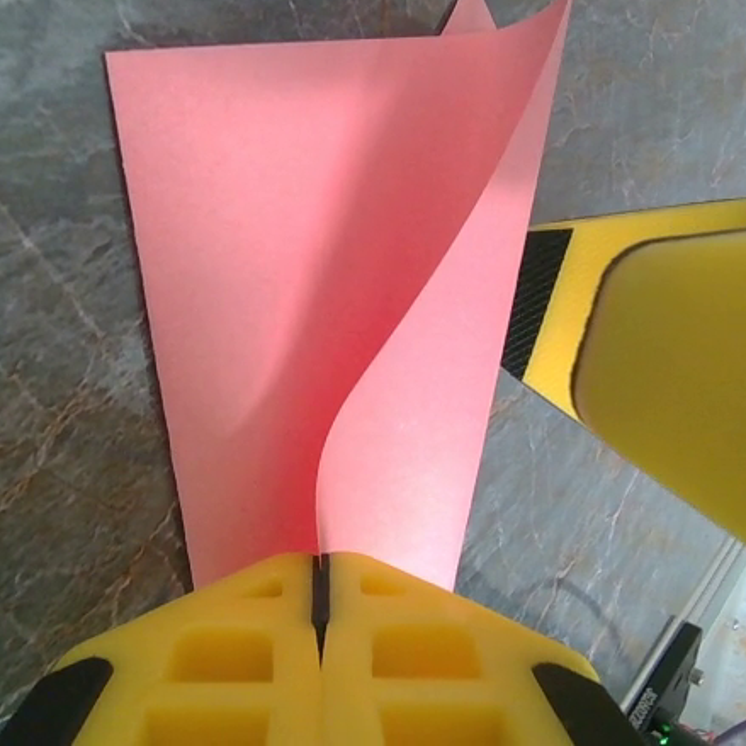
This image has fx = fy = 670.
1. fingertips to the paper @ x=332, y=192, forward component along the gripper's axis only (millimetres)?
Roughly 20 mm ahead of the tips.
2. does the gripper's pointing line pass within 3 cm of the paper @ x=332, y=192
No
